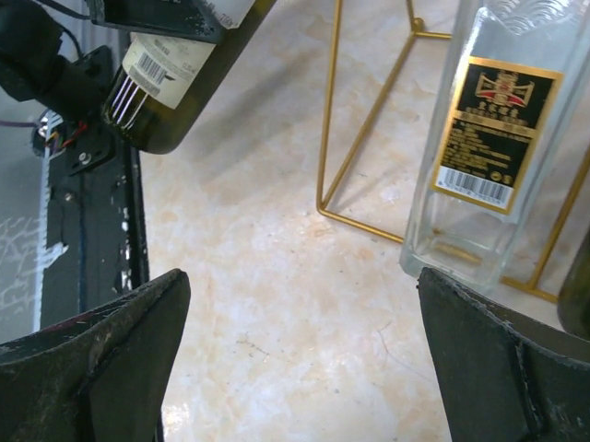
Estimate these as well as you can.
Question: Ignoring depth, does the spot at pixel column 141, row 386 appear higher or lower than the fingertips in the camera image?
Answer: lower

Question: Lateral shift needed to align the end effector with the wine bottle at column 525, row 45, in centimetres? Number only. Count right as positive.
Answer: +9.9

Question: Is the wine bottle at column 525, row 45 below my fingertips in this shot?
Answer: no

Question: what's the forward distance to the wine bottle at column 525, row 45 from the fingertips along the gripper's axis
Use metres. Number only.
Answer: 0.096

